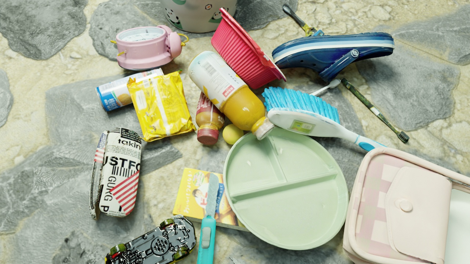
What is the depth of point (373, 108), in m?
0.693
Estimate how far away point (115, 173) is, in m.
0.558
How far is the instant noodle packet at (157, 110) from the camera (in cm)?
65.1
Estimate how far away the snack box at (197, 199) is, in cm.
59.4
